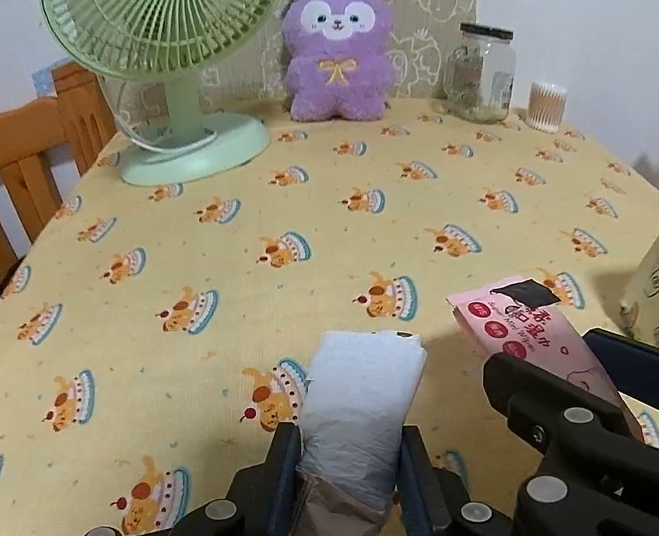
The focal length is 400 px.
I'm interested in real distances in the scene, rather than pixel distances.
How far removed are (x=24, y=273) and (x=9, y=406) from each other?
14.5 centimetres

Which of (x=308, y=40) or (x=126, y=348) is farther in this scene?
(x=308, y=40)

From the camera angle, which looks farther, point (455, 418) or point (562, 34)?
point (562, 34)

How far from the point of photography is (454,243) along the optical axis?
0.27 metres

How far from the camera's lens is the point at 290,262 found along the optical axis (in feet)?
0.85

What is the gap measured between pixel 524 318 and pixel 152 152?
0.39 meters

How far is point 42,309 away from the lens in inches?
9.31

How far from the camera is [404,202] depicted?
31.9 cm

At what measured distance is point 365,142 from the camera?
42.8 cm

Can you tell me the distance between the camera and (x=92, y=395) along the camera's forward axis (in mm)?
179

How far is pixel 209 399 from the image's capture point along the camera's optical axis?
179 mm

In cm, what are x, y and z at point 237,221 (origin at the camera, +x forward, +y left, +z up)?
(30.5, 7.1, 3.7)

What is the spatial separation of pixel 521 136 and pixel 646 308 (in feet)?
1.17

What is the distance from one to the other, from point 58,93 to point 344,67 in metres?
0.41

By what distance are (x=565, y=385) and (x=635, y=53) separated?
82.2 centimetres

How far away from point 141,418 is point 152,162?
289 mm

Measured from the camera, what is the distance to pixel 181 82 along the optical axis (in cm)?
36.6

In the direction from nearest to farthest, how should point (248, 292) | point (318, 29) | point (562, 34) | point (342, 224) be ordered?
point (248, 292), point (342, 224), point (318, 29), point (562, 34)

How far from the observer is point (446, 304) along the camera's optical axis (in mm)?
224

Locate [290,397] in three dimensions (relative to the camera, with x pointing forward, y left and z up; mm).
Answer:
(179, 19, -59)

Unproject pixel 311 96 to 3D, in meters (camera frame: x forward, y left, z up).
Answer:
(0.470, 0.023, 0.214)

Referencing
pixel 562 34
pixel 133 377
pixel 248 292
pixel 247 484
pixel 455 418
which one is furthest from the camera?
pixel 562 34
